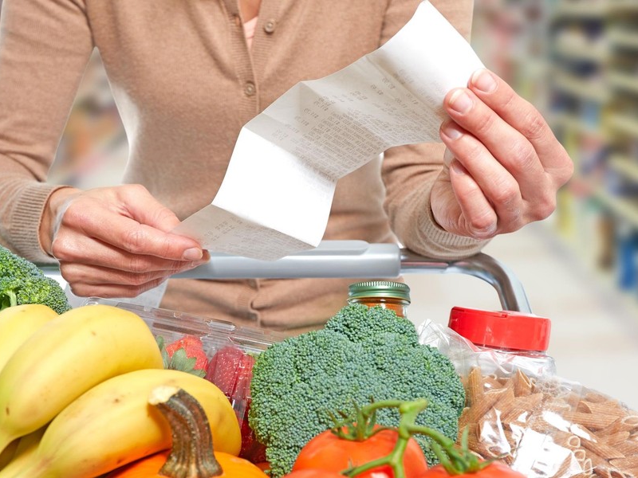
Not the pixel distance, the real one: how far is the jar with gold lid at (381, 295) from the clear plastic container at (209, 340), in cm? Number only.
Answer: 17
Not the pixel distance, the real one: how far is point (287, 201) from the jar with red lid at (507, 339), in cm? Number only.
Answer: 21
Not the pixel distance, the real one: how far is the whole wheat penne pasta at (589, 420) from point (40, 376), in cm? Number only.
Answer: 41
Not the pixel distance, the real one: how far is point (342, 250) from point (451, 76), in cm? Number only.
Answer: 32
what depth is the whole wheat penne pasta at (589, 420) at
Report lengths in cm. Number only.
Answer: 98
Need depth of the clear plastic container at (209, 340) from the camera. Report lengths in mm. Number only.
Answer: 1145
